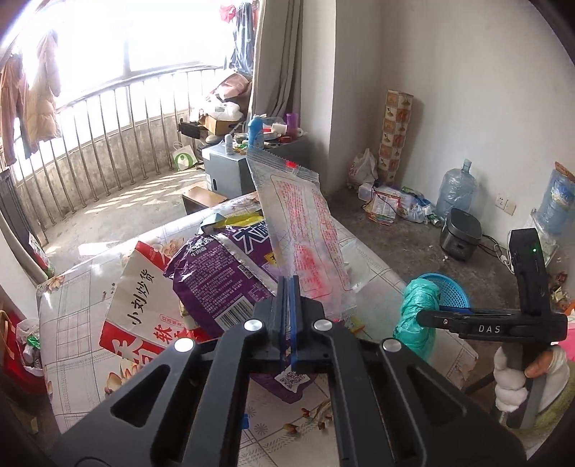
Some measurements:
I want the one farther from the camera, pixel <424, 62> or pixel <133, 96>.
pixel <133, 96>
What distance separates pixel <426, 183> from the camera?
4.9 feet
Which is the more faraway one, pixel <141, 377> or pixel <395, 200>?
pixel <395, 200>
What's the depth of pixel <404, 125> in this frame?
4.3 feet
